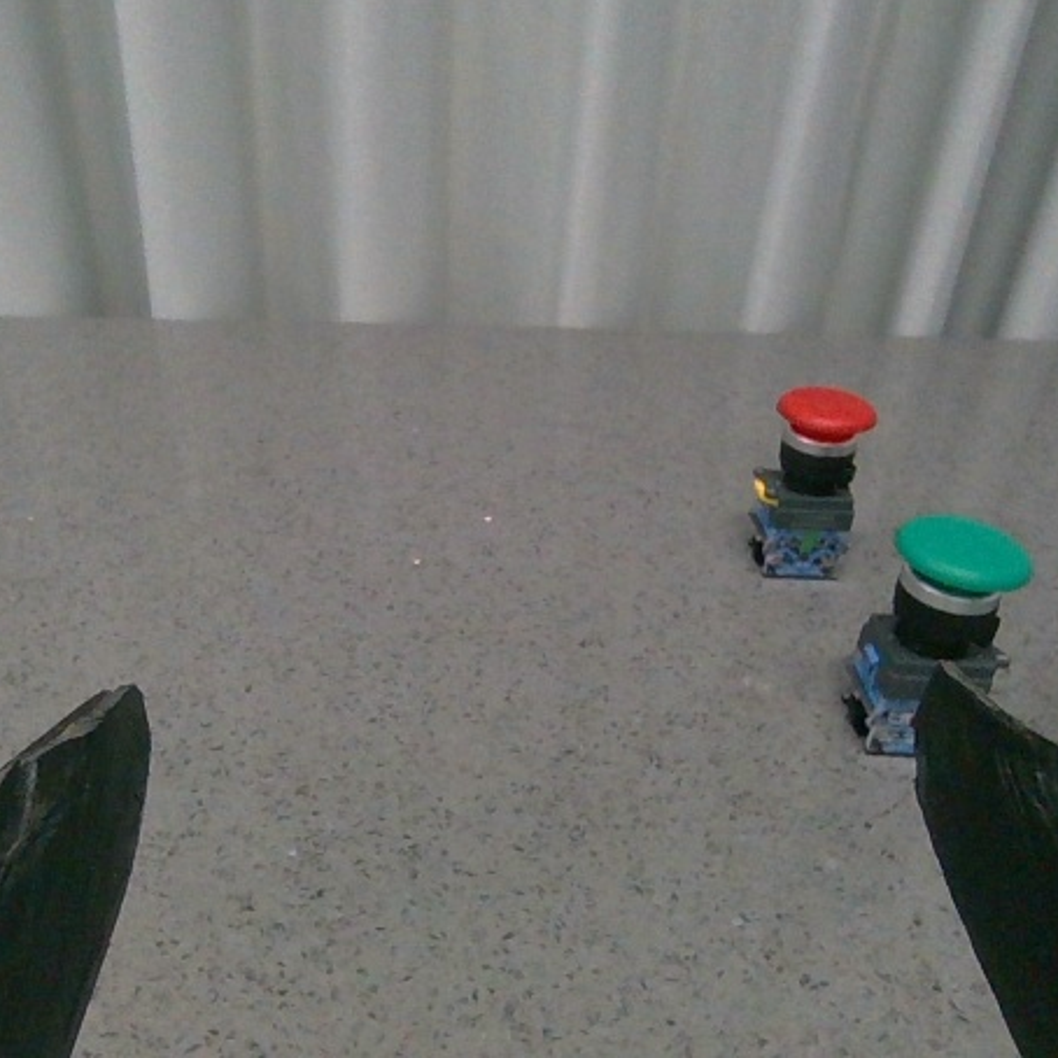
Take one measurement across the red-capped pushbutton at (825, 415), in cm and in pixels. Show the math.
Physical span ≈ 3.5 cm
Opposite edges: (784, 415), (875, 415)
Span in the image = 875 - 784 = 91 px
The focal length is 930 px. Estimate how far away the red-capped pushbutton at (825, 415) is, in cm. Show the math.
Depth = focal length · physical span / span in the image = 930 · 3.5 / 91 = 35.8 cm
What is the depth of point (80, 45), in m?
0.643
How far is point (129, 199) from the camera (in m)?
0.687
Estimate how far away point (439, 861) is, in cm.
26.9
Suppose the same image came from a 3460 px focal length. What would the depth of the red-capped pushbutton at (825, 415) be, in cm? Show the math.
Depth = focal length · physical span / span in the image = 3460 · 3.5 / 91 = 133.1 cm
